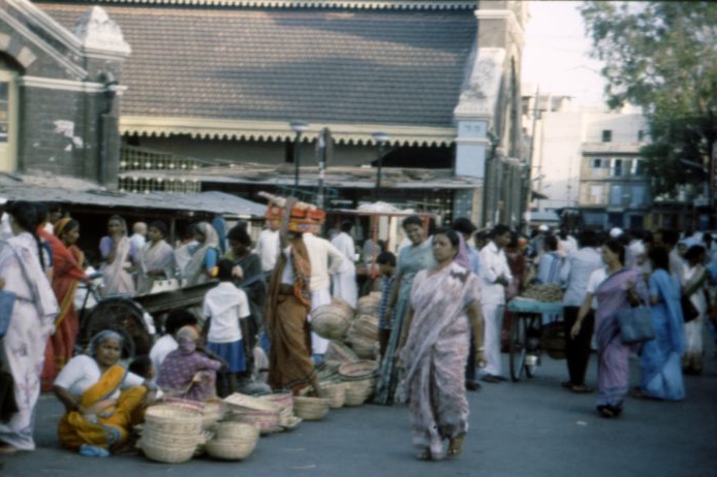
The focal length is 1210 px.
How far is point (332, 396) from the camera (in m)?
11.59
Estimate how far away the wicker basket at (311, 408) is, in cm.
1068.8
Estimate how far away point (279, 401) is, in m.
10.19
